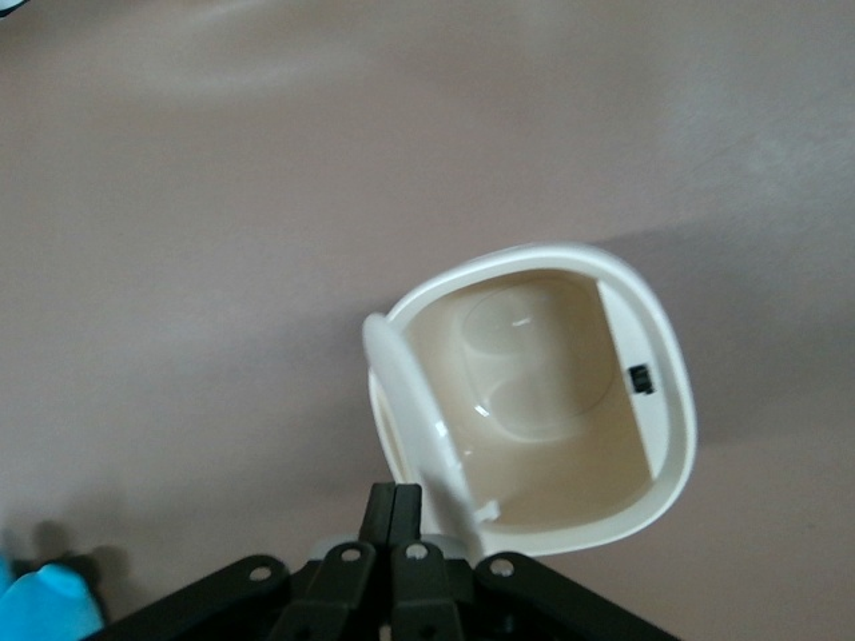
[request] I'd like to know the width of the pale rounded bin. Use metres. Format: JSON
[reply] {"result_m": 0.131}
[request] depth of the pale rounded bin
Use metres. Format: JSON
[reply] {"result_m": 0.335}
